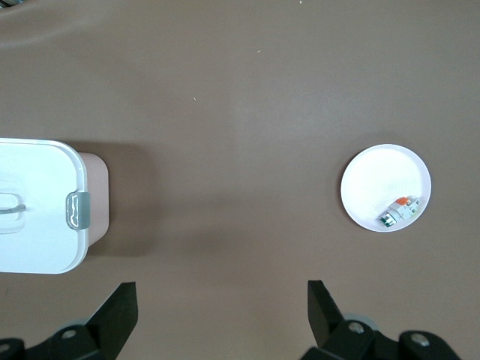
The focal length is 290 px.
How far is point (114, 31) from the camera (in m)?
0.617
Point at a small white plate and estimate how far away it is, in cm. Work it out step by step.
Location: (387, 172)
Opposite edges: (354, 220), (418, 156)
Size in the image = √((418 - 354)² + (220 - 156)²) = 91 px
True size ≈ 18.5 cm
Distance = focal length · true size / size in the image = 290 · 18.5 / 91 = 59.0 cm
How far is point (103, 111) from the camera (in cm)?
63.6
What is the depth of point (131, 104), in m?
0.631
